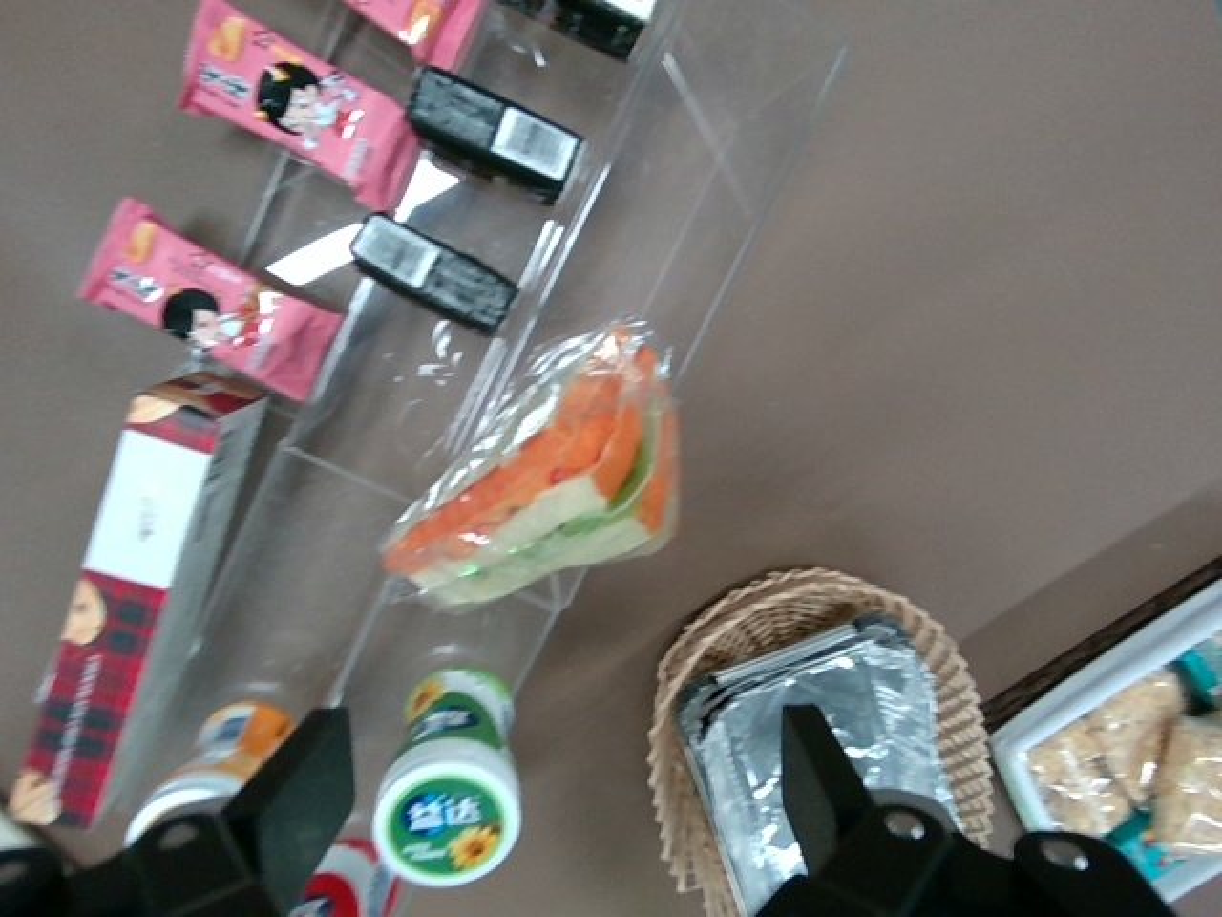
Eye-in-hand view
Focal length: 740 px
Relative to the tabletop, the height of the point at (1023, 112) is zero centimetres.
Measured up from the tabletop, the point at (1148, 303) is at zero centimetres.
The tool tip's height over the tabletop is thirty-four centimetres.
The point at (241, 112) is seven centimetres above the tabletop.
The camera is forty-eight centimetres above the tabletop.
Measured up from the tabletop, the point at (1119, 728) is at four centimetres.
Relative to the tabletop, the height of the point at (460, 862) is twenty-three centimetres.
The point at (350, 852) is sixteen centimetres above the tabletop.
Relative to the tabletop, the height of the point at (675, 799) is six centimetres.
